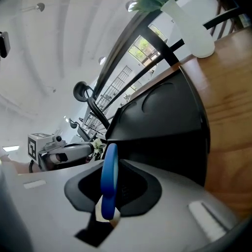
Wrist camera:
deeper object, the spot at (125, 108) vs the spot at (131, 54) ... the spot at (131, 54)
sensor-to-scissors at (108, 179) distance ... 0.2 feet
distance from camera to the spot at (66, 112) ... 11.4 feet
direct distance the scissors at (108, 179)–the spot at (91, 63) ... 21.3 feet
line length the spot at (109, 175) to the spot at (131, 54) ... 26.1 feet
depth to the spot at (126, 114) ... 0.7 feet
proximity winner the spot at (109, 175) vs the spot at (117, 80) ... the spot at (109, 175)
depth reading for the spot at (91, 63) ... 13.1 feet
